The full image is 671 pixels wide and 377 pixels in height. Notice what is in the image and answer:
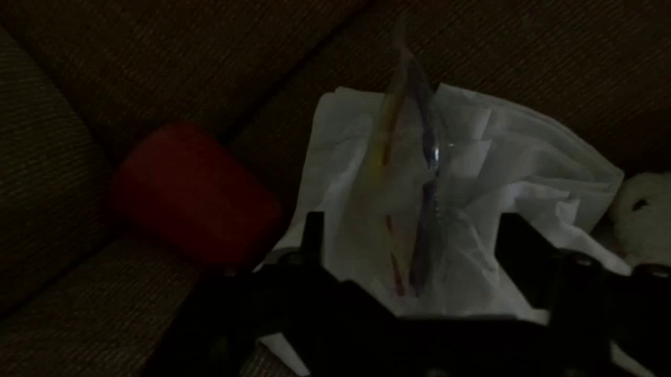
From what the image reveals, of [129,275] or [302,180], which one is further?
[302,180]

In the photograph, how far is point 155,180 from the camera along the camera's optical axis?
0.205 m

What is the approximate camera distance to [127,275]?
211mm

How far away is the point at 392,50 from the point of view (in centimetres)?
25.1

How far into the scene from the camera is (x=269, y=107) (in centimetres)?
27.4

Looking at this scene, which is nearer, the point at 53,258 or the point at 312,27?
the point at 53,258

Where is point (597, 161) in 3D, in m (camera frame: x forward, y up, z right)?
(0.224, 0.017, 0.151)

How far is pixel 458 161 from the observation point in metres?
0.221

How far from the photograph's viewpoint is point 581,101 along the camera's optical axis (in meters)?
0.239

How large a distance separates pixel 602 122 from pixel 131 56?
303mm

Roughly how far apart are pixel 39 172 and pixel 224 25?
5.34 inches

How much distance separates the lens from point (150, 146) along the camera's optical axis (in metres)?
0.201

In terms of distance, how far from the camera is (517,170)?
0.748 feet

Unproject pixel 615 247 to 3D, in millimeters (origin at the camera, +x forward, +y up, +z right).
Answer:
(220, -33, 158)

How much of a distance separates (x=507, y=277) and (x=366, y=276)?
72mm

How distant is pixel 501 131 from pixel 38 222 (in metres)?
0.267

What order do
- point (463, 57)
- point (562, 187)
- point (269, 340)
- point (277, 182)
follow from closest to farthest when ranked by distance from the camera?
point (269, 340)
point (562, 187)
point (463, 57)
point (277, 182)
